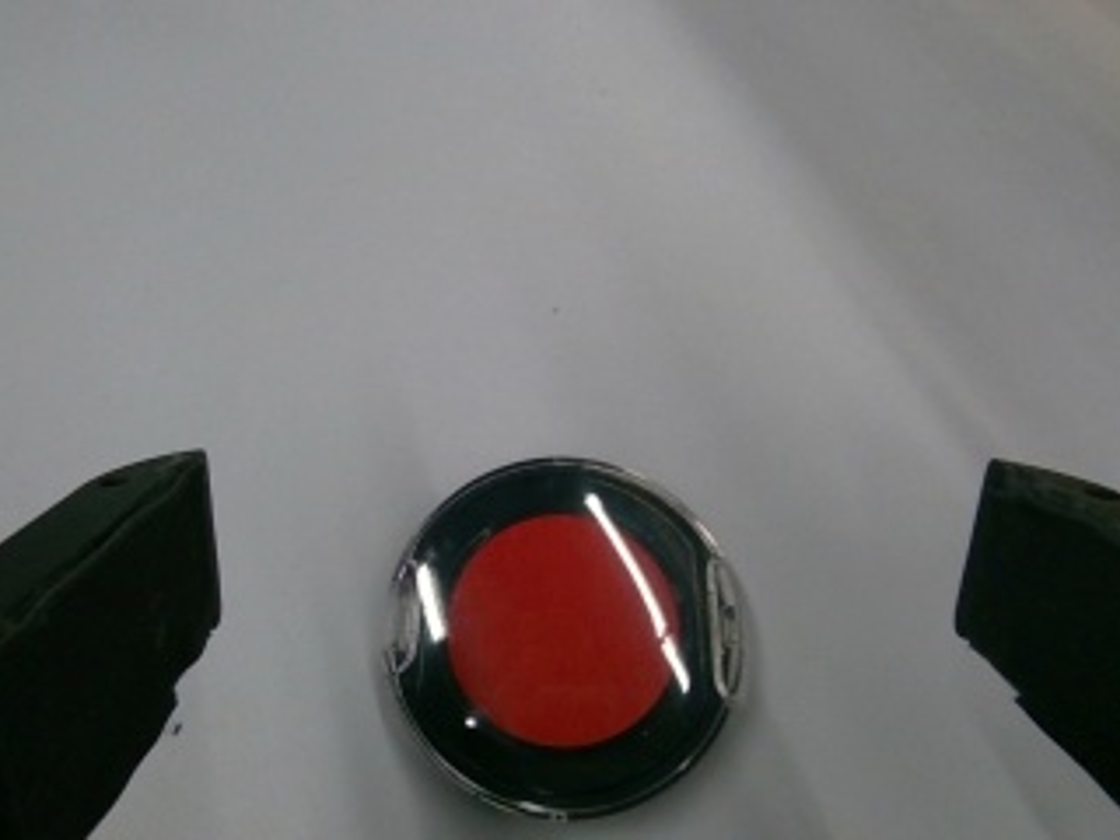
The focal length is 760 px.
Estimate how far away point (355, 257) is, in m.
0.184
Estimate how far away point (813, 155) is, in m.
0.191
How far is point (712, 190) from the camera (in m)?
0.188
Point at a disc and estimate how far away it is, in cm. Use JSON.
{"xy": [561, 635], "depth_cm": 13.3}
